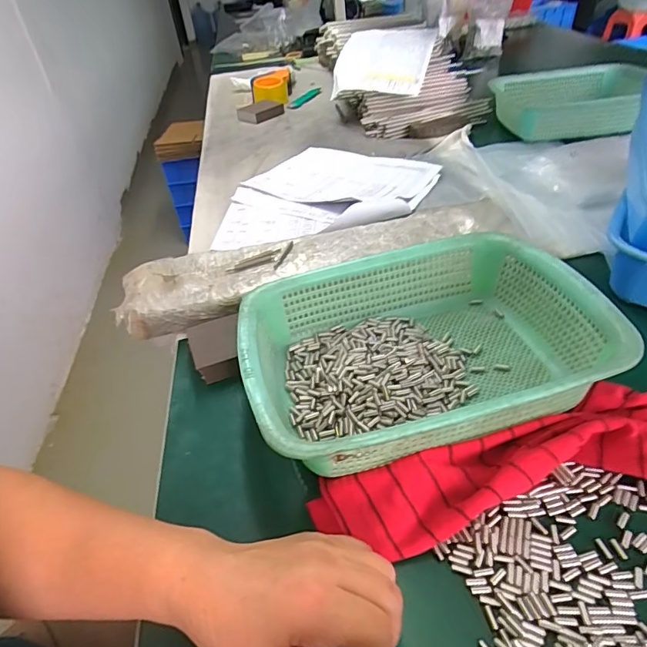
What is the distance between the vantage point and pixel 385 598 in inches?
10.20

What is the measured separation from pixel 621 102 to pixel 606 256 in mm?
416

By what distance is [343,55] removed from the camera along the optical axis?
1.11m

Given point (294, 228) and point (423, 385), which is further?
point (294, 228)

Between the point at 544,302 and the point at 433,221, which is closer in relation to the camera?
the point at 544,302

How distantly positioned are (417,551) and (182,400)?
255mm

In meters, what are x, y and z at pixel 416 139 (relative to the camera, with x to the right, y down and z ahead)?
(0.189, -0.376, 0.930)

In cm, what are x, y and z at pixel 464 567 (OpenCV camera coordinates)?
(9.5, 16.5, 30.8)

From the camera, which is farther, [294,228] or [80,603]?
[294,228]

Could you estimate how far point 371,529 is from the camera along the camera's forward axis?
33.0cm

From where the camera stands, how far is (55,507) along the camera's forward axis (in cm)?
31.5

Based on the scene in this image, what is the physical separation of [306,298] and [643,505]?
12.93 inches

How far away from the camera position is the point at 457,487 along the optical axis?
1.090 ft

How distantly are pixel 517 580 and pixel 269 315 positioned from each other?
29.7 centimetres

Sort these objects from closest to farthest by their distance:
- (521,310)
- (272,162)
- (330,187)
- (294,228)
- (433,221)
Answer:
1. (521,310)
2. (433,221)
3. (294,228)
4. (330,187)
5. (272,162)

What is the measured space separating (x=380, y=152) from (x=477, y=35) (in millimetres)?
752

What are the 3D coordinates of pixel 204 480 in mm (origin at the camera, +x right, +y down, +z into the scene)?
(-99, 131, 380)

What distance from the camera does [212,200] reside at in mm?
811

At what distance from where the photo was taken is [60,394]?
1.55 m

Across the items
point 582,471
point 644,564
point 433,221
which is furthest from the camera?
point 433,221

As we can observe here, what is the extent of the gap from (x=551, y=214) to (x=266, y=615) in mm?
636

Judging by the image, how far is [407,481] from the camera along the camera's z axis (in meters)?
0.34

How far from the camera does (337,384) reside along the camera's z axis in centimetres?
41.4
